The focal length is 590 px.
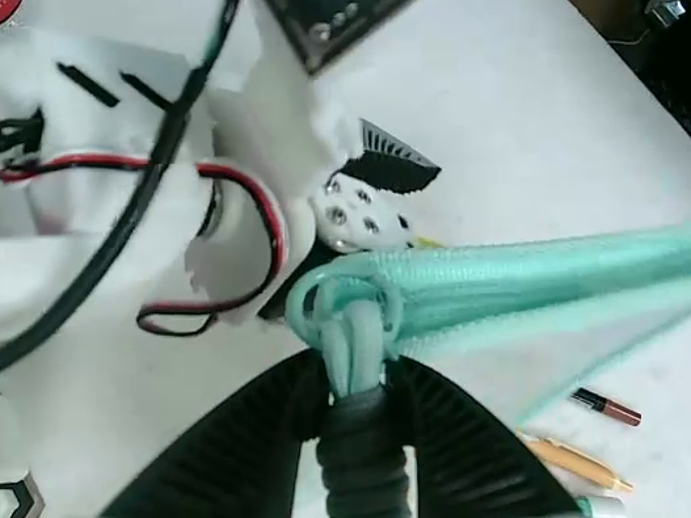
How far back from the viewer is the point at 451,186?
41.4 centimetres

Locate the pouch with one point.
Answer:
(539,289)

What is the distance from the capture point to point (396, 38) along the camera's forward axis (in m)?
0.457

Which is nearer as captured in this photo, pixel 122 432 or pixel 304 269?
pixel 304 269

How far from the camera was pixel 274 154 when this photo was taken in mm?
144

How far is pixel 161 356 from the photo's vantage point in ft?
1.130

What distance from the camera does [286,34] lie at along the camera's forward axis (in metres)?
0.115

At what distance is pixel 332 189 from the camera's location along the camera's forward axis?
157mm

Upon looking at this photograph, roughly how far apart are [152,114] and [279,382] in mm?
67

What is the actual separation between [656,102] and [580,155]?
9.3cm

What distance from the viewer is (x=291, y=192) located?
0.147 m

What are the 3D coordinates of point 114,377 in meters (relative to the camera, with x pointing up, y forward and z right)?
(-0.066, 0.337, -0.128)

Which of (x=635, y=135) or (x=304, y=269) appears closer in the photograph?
(x=304, y=269)

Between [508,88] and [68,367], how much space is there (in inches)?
14.08

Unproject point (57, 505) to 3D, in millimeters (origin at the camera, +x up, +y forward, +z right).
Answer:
(-126, 310, -147)

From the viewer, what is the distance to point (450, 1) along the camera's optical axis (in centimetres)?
47.8

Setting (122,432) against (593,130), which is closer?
(122,432)

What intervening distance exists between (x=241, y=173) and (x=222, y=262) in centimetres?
2.5
